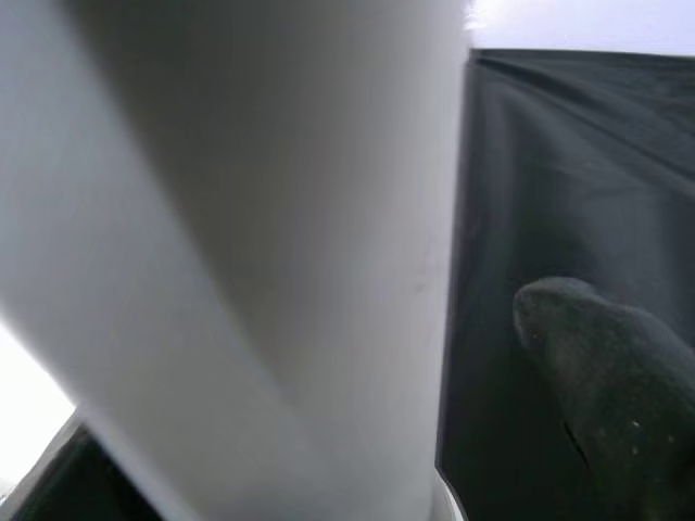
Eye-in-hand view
**Question:** the depth at pixel (89, 307)?
**Answer:** Estimated at 83 mm.

**Question:** More than 38 mm between the camera and pixel (141, 153)? Write 1 for yes and 0 for no.
**Answer:** 1

**Question:** How distant is pixel (619, 431) from pixel (191, 23)?
**Answer:** 108 mm

**Question:** Looking at this photo, what's the depth of pixel (98, 309)?
**Answer:** About 83 mm from the camera.

**Question:** What is the depth value of pixel (619, 431)?
**Answer:** That's 68 mm.

**Question:** In the actual world, pixel (27, 288) is how far from pixel (98, 309)?
**Answer:** The distance is about 14 mm.

